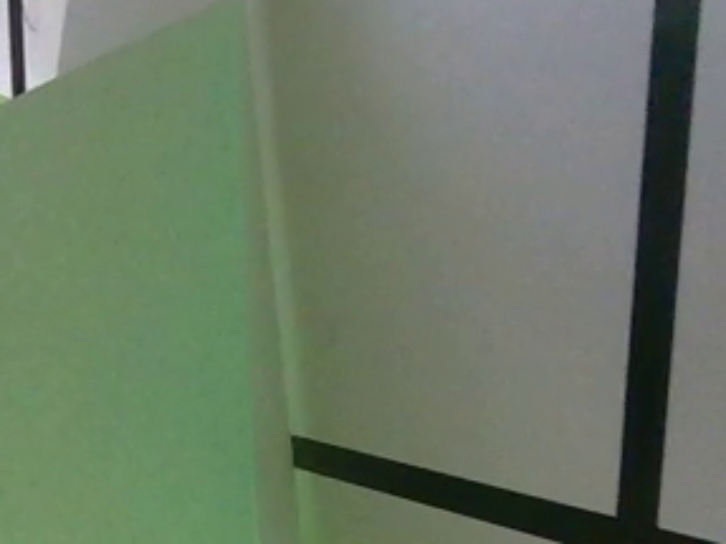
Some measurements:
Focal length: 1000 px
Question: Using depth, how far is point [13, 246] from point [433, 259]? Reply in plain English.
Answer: As the crow flies, point [13, 246] to point [433, 259] is 42 mm.

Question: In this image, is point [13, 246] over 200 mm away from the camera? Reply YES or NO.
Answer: NO

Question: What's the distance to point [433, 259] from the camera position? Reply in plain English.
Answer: The camera's distance to point [433, 259] comes out to 104 mm.

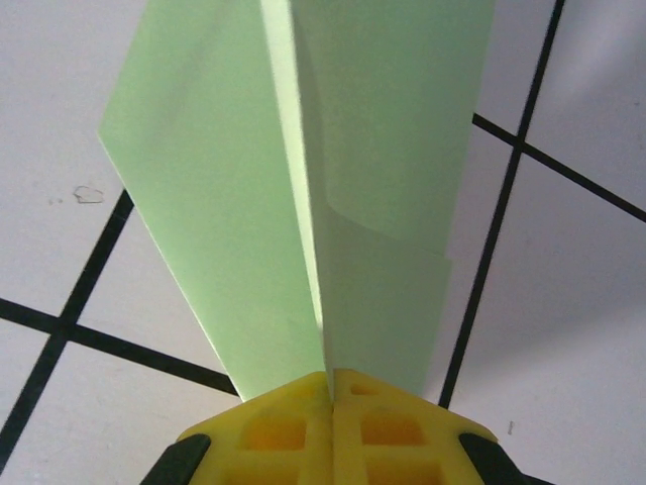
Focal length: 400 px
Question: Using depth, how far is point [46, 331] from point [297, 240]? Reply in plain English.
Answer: As the crow flies, point [46, 331] to point [297, 240] is 61 mm.

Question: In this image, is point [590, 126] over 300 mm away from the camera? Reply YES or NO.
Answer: NO

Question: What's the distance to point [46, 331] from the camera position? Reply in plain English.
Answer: The camera's distance to point [46, 331] comes out to 89 mm.

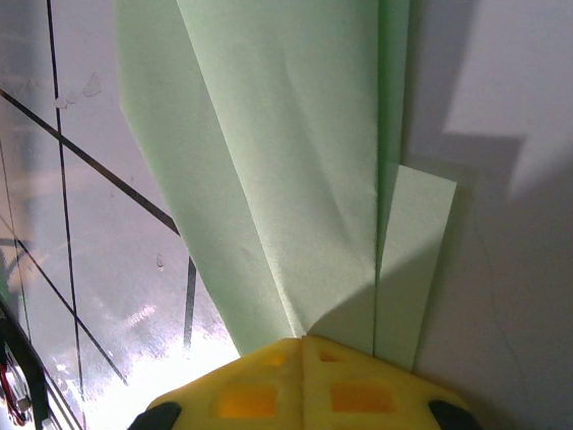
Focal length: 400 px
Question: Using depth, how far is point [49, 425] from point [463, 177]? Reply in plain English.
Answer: As the crow flies, point [49, 425] to point [463, 177] is 406 mm.

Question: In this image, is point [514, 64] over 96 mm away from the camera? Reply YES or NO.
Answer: NO

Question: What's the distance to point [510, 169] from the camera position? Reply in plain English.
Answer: The camera's distance to point [510, 169] comes out to 56 mm.

